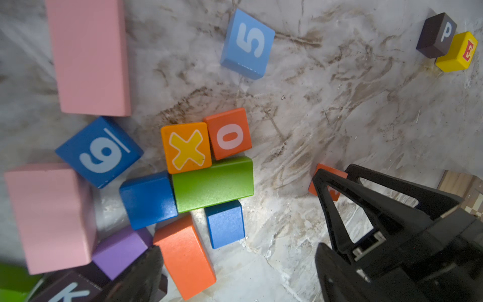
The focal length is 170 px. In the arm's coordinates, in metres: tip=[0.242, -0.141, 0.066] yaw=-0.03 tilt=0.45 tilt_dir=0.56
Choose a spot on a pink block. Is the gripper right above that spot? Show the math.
Pink block: pixel (49, 192)
Spot straight below the gripper: (219, 215)
Gap right in the image: about -0.094 m
Gap up in the image: about 0.033 m
Image right, in the arm's axes = (cos(yaw), sin(yaw)) = (cos(-0.03), sin(-0.03)) = (1.000, -0.030)
Image up, in the arm's axes = (-sin(yaw), cos(yaw)) = (0.030, 1.000)
Move = gap right * image right + gap up * image up = -0.094 * (1.000, -0.030) + 0.033 * (0.030, 1.000) = (-0.093, 0.036) m
Target = tip + move = (0.242, -0.141) + (-0.093, 0.036) = (0.149, -0.105) m
Length of the move = sqrt((-0.093)^2 + 0.036^2) = 0.100 m
Lined up (within 0.02 m)? 0.100 >= 0.02, so no
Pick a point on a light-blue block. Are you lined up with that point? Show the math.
Light-blue block: pixel (146, 192)
Spot straight below the gripper: (219, 215)
Gap right in the image: about -0.047 m
Gap up in the image: about 0.026 m
Image right, in the arm's axes = (cos(yaw), sin(yaw)) = (cos(-0.03), sin(-0.03)) = (1.000, -0.030)
Image up, in the arm's axes = (-sin(yaw), cos(yaw)) = (0.030, 1.000)
Move = gap right * image right + gap up * image up = -0.047 * (1.000, -0.030) + 0.026 * (0.030, 1.000) = (-0.046, 0.027) m
Target = tip + move = (0.242, -0.141) + (-0.046, 0.027) = (0.196, -0.114) m
Length of the move = sqrt((-0.046)^2 + 0.027^2) = 0.053 m
Lined up (within 0.02 m)? 0.053 >= 0.02, so no
